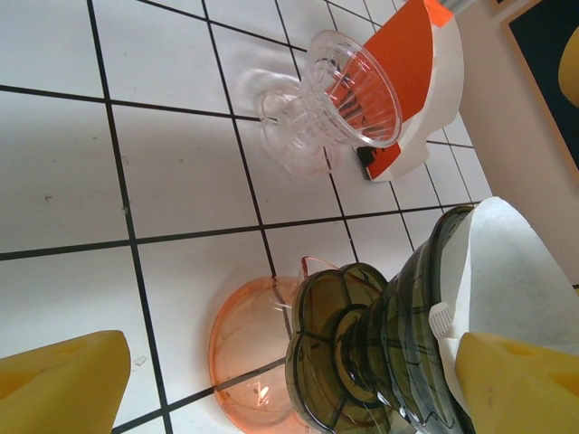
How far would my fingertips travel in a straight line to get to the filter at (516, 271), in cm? I estimate 11.0 centimeters.
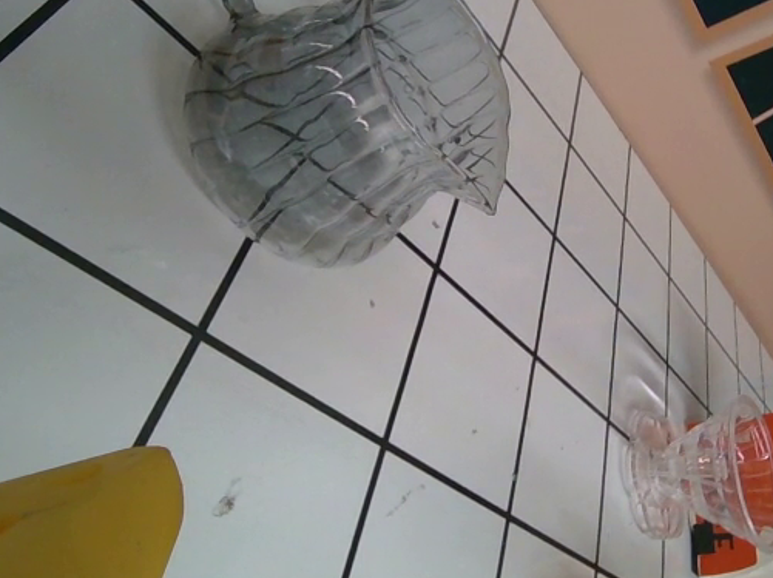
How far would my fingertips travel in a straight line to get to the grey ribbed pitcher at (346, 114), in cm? I estimate 14.0 centimeters.
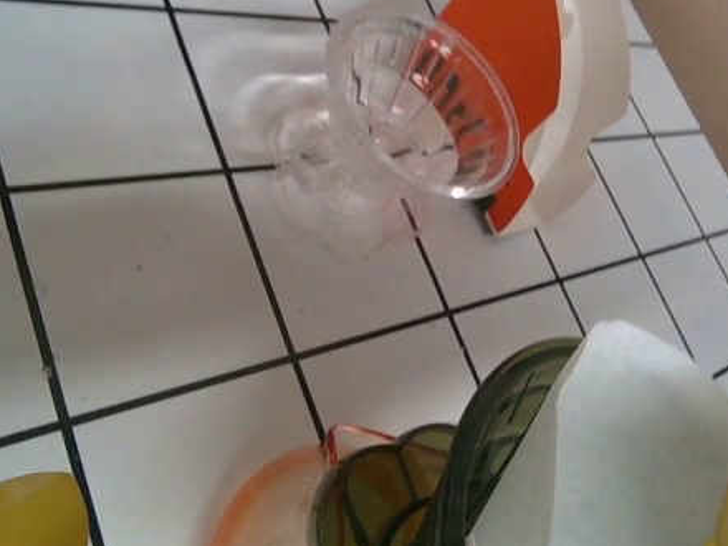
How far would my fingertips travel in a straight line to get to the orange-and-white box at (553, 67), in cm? I estimate 28.4 centimeters.
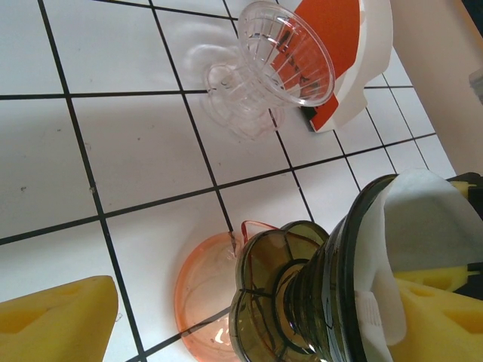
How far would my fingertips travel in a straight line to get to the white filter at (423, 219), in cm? I estimate 9.5 centimeters.
